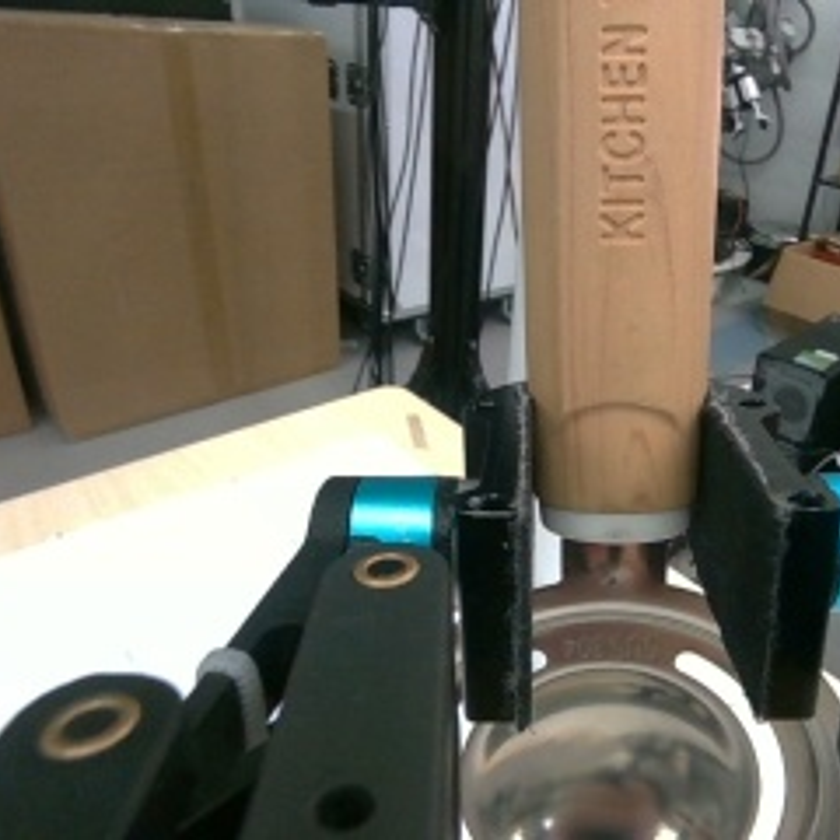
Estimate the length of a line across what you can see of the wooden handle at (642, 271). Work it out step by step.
Physical size ~ 2.3 cm
Edges: (526, 271), (708, 271)
Size in the image = 708 - 526 = 182 px
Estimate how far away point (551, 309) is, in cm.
9.5
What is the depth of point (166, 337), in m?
1.86
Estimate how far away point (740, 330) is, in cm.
265.4
